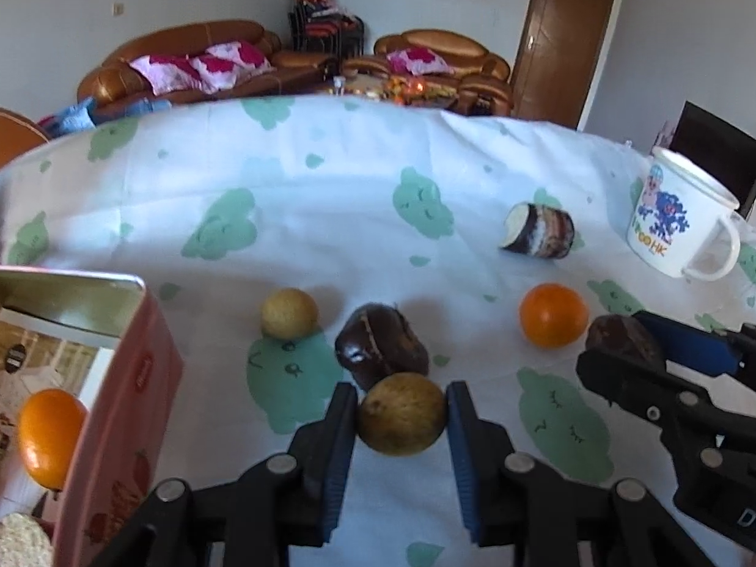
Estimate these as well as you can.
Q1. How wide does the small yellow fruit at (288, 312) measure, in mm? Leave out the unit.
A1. 27

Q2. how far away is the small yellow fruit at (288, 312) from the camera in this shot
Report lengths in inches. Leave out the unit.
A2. 6.4

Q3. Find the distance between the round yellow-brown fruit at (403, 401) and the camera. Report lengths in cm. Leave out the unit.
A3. 10.6

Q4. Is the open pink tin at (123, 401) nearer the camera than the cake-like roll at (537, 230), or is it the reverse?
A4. open pink tin

